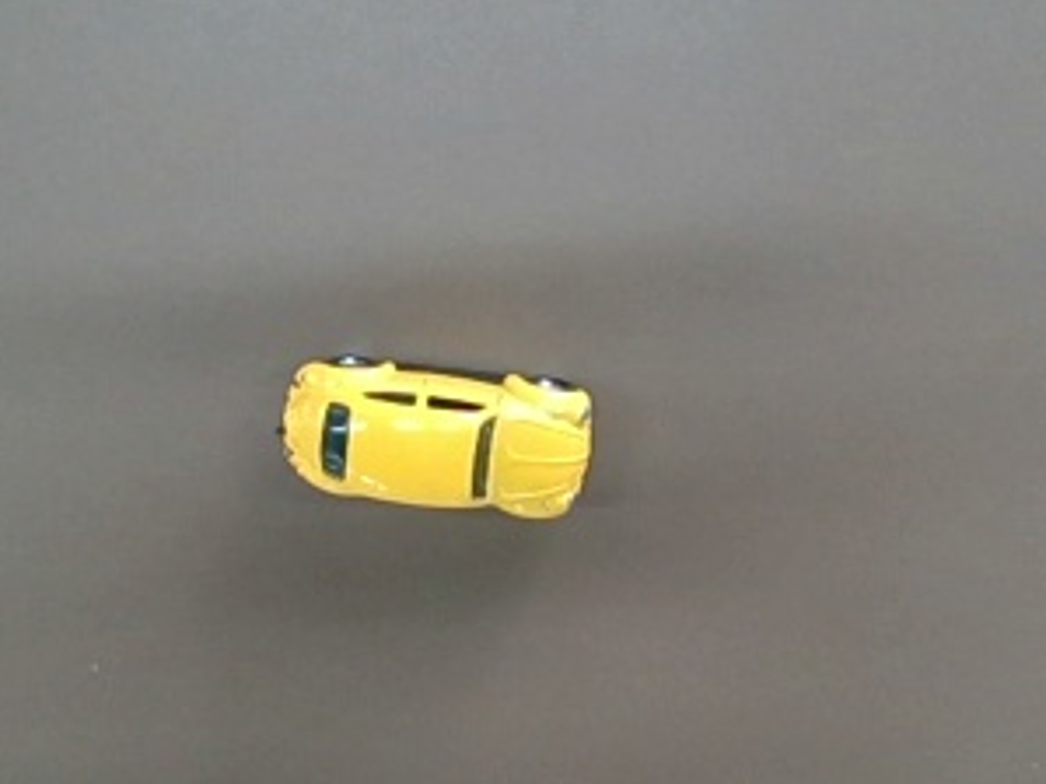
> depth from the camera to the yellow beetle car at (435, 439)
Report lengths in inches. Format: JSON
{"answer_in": 17.6}
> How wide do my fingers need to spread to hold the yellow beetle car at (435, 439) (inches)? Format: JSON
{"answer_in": 1.8}
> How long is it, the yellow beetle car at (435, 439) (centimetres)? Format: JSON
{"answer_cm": 10.4}
